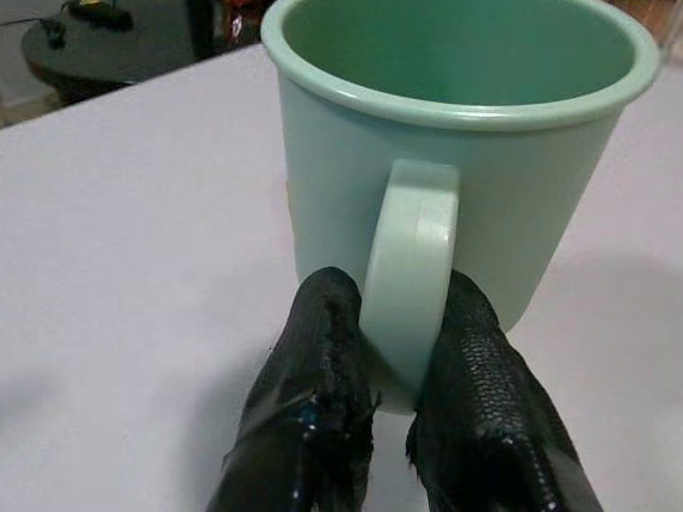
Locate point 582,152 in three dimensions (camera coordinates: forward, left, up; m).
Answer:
(0.089, -0.045, 0.019)

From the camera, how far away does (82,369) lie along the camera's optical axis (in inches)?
7.76

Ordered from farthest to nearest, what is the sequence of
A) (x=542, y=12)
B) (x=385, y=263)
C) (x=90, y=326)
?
(x=90, y=326), (x=542, y=12), (x=385, y=263)

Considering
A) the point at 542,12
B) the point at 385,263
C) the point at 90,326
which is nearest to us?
the point at 385,263

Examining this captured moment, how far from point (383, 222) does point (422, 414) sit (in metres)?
0.029

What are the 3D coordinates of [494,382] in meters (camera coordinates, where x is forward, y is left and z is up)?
(0.062, -0.020, -0.016)

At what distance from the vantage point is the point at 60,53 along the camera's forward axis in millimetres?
973

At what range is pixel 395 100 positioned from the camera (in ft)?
0.259

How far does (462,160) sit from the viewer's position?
8.2cm

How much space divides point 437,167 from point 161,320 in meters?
0.170

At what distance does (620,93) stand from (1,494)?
0.211 m

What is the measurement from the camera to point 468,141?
0.080 metres

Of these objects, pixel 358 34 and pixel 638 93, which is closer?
pixel 638 93

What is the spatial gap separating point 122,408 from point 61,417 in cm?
2.2

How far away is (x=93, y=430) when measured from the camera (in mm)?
181

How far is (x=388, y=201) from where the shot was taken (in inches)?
3.06

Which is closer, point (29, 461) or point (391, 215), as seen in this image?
point (391, 215)

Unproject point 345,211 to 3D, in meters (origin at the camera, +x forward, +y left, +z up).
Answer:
(0.102, -0.001, 0.009)

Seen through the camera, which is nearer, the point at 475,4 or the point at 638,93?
the point at 638,93

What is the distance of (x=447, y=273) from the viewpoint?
0.070 metres

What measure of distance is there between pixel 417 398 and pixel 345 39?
10.5cm

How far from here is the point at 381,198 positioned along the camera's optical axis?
94 mm
